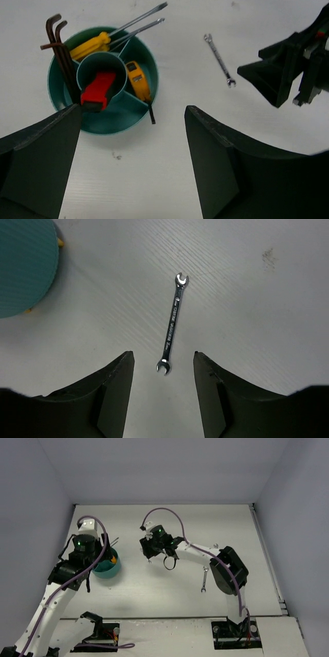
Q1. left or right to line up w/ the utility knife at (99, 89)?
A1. Left.

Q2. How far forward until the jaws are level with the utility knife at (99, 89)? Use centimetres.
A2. 7.5 cm.

